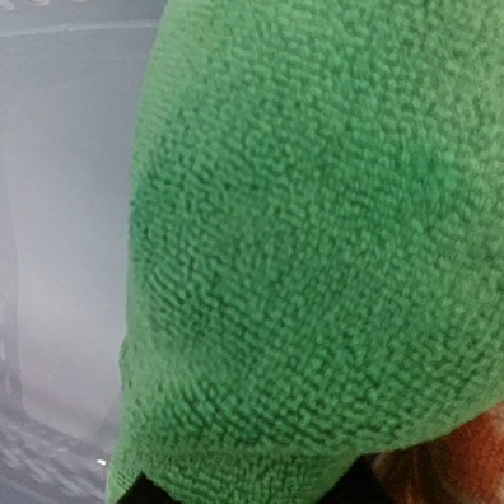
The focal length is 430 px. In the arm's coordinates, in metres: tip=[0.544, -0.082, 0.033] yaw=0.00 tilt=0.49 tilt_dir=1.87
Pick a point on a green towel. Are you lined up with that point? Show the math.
Green towel: at (387, 168)
Going straight down, the gripper lands at: (271, 369)
Gap right in the picture ≈ 0.023 m
Gap up in the picture ≈ 0.054 m
Picture right, in the arm's axes = (cos(yaw), sin(yaw)) = (cos(0.00), sin(0.00)) = (1.000, 0.000)
Picture up, in the arm's axes = (-sin(yaw), cos(yaw)) = (0.000, 1.000)
Move = gap right × picture right + gap up × picture up = 0.023 × (1.000, 0.000) + 0.054 × (0.000, 1.000) = (0.023, 0.054) m
Target = tip + move = (0.544, -0.082) + (0.023, 0.054) = (0.567, -0.028) m
Distance to move = √(0.023² + 0.054²) = 0.059 m
Lined up (within 0.02 m)? 0.059 ≥ 0.02, so no
